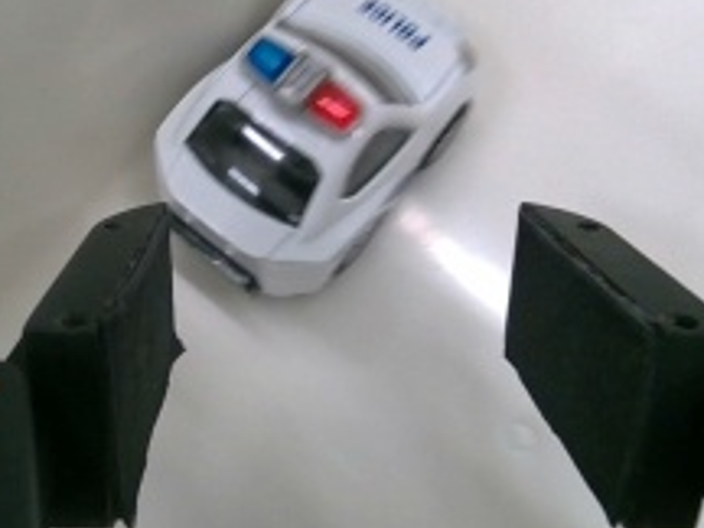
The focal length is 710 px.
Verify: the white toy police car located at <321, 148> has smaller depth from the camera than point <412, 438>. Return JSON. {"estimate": true}
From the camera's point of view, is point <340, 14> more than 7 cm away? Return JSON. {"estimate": true}
